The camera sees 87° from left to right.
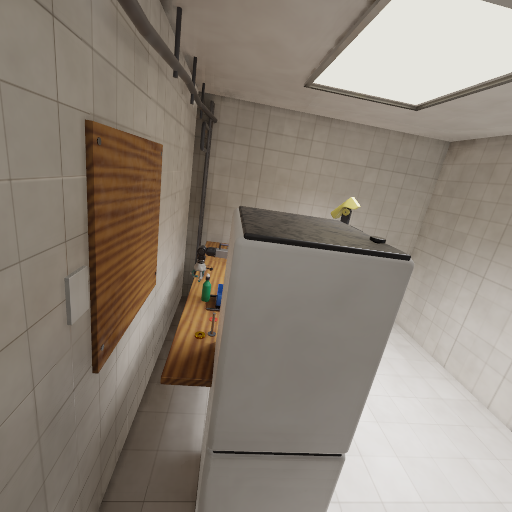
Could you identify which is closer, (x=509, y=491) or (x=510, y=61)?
(x=510, y=61)

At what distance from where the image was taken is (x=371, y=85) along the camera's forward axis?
2093 millimetres

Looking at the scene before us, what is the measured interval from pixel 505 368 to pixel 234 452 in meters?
2.964

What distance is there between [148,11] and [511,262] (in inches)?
141.45

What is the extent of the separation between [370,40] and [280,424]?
6.430 ft

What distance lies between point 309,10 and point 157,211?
1.419 metres

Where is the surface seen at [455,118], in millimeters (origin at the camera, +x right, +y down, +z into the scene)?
(1943, -1339, 2602)

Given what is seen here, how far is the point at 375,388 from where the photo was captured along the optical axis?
2.747 metres

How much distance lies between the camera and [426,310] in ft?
11.999

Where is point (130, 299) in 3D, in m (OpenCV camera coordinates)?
(-0.708, 0.245, 1.507)

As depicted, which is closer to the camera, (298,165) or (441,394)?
(441,394)

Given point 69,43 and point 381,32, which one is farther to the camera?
point 381,32

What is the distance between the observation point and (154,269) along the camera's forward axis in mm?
1983

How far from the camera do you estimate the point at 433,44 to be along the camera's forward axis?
140.9 centimetres

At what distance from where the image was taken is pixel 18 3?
0.575 m

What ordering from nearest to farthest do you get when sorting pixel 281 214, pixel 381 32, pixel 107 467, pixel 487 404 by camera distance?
pixel 281 214
pixel 381 32
pixel 107 467
pixel 487 404

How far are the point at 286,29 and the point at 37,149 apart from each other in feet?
4.973

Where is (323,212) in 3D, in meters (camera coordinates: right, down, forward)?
(0.948, -0.611, 3.754)

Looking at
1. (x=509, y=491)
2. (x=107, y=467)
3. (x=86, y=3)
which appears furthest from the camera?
(x=509, y=491)

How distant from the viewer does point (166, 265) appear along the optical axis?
2.544m

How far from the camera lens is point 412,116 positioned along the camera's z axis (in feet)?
9.077

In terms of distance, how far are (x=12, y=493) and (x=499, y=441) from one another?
3.399m

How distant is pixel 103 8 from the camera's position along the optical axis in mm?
908
